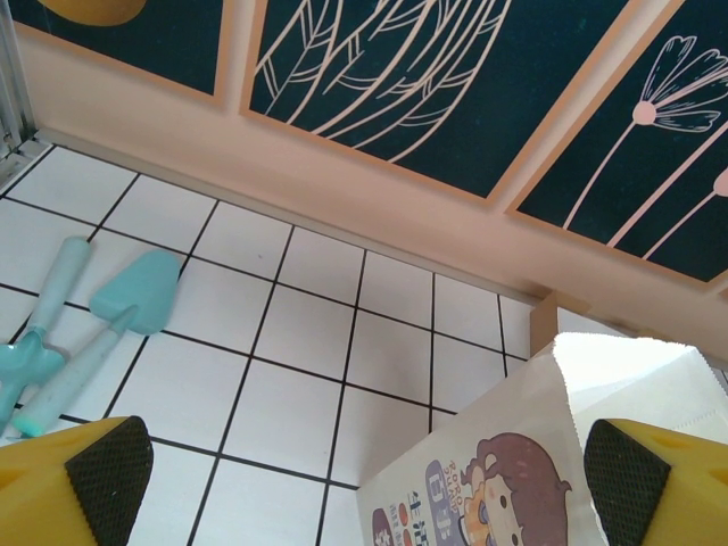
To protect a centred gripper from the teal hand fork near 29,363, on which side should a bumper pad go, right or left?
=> Left
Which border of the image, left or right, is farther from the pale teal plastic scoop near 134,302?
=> Right
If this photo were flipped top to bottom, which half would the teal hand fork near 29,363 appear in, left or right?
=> Left
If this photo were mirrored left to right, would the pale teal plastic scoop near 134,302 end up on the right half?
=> Yes
